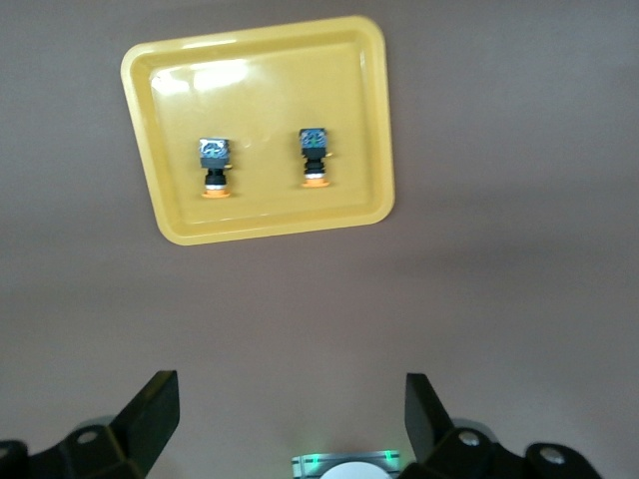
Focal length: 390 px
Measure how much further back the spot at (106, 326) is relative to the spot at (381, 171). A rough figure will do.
81 mm.

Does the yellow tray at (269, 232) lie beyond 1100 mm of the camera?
No.

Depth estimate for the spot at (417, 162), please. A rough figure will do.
547 mm.

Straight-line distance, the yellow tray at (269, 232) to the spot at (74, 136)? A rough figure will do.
301 mm.

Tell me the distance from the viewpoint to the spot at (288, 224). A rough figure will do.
556 mm.

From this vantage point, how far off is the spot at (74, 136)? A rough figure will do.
532 mm.

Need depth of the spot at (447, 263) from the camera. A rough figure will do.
592 mm.

